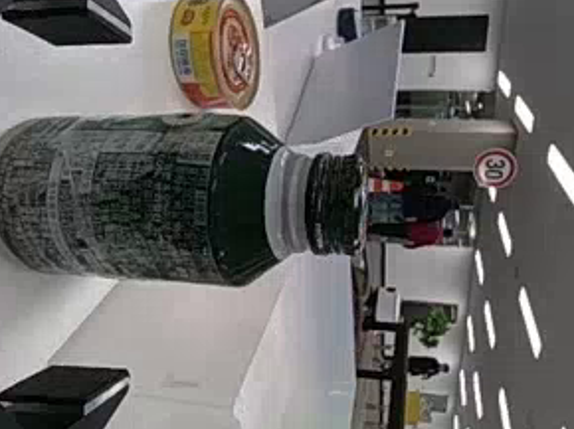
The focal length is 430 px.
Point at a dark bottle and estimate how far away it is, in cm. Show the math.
Location: (175, 198)
Edges: (179, 115), (179, 279)
Size in pixels = 279 - 115 = 164 px
Actual size ≈ 6.1 cm
Depth = focal length × actual size / size in pixels = 430 × 6.1 / 164 = 16.0 cm
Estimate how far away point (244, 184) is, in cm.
14.8
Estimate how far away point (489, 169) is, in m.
4.778
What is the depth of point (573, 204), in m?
5.009
